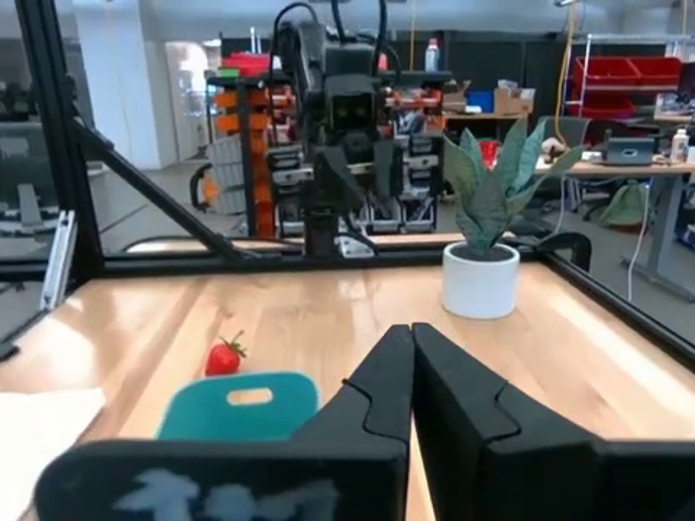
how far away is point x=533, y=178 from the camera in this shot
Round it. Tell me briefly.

Around 0.6 meters.

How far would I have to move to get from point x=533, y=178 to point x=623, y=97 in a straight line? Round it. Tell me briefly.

Straight line: 3.6 meters.

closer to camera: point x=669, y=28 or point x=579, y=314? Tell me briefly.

Point x=579, y=314, by the look of it.

